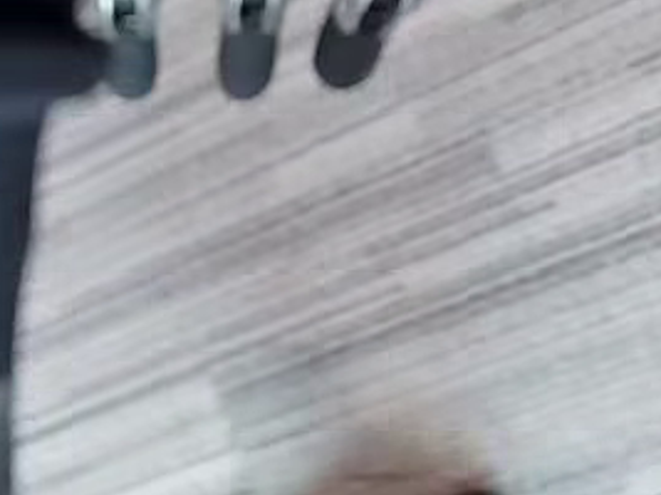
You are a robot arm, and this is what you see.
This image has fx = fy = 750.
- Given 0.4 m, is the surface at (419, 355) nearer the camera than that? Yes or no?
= No.
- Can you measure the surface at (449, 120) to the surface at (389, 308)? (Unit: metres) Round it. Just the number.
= 0.14
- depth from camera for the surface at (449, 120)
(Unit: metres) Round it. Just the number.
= 0.58
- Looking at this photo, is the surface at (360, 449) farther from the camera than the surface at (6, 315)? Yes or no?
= Yes.
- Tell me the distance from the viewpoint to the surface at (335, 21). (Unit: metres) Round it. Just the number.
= 0.18
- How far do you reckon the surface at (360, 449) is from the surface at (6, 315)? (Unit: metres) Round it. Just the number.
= 0.47
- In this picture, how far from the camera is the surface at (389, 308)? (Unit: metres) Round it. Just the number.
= 0.56
